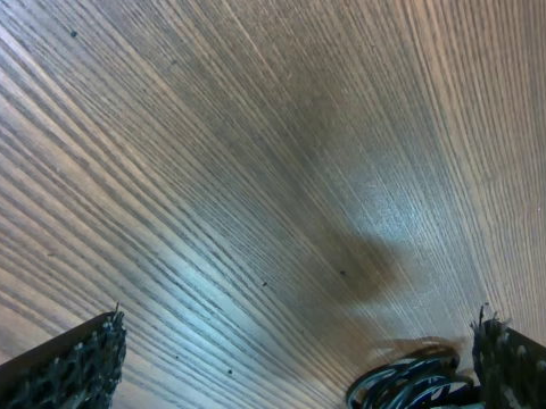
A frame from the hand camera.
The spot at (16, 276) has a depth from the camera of 183 millimetres.
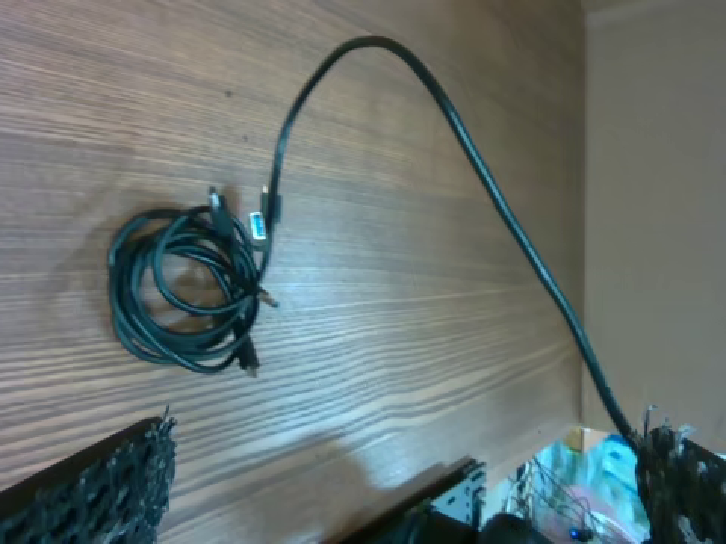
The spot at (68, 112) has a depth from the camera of 313 millimetres.
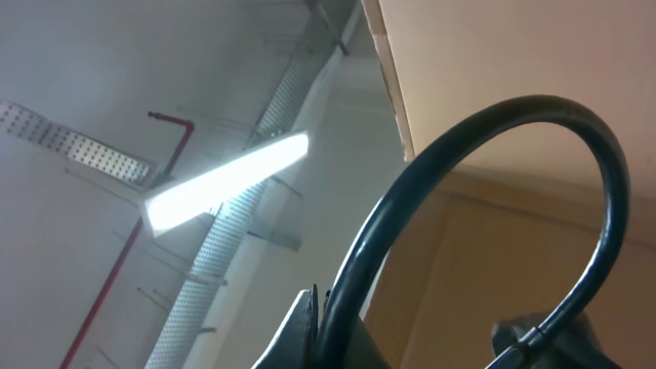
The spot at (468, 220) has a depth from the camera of 1010 millimetres.
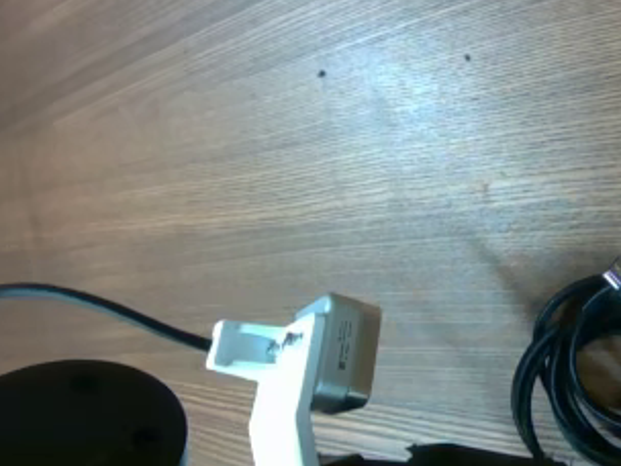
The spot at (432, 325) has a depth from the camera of 387 millimetres.
